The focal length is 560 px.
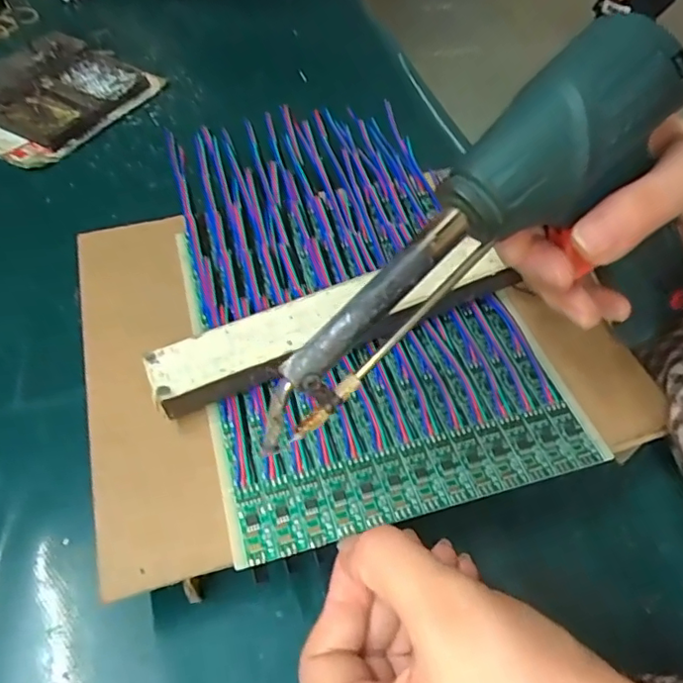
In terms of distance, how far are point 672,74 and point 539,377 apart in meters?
0.14

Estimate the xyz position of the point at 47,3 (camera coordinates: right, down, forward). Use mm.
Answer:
(-305, -350, 579)

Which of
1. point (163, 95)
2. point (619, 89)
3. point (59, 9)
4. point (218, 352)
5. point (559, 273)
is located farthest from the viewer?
point (59, 9)

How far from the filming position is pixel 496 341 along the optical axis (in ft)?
0.94

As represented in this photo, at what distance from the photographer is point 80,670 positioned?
0.727ft

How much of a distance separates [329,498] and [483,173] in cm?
13.9

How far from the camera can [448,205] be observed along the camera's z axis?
19.3 centimetres

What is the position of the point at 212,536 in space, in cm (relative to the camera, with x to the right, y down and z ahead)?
(-5.2, 7.8, 22.3)

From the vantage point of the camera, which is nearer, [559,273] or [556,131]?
[556,131]

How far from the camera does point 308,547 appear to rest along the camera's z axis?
0.22 m

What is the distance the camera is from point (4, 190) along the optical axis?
1.329 feet

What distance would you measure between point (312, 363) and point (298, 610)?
0.12m

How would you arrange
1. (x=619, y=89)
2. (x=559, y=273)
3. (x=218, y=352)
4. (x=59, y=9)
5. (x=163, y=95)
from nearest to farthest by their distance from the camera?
(x=619, y=89), (x=559, y=273), (x=218, y=352), (x=163, y=95), (x=59, y=9)

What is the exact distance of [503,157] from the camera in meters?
0.19

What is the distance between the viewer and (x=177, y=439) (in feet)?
0.82

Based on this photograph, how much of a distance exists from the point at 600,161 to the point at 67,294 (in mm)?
301

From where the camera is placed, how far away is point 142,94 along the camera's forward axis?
46.8cm

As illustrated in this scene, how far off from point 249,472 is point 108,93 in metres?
0.38

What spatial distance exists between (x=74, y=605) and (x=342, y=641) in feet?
0.40

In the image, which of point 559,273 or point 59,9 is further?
point 59,9

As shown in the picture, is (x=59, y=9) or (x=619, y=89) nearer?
(x=619, y=89)

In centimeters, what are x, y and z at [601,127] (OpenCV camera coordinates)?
(8.4, -7.0, 18.2)

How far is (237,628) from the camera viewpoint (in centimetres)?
23.4
